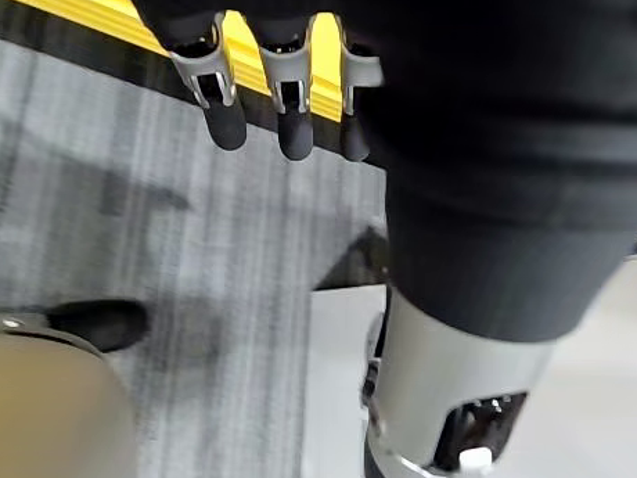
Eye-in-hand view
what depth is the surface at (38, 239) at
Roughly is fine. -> It's 538 millimetres away.
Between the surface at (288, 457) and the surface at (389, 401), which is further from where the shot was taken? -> My answer is the surface at (288, 457).
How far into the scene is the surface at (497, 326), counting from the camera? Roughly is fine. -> Depth: 76 millimetres.
